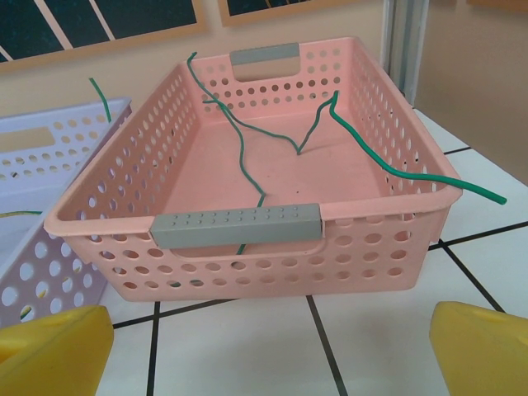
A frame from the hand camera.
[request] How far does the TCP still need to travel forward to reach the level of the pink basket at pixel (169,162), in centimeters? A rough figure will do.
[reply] 23 cm ahead.
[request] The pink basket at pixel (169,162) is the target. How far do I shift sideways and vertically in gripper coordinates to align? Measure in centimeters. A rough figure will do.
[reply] It's 10 cm left and 4 cm down.
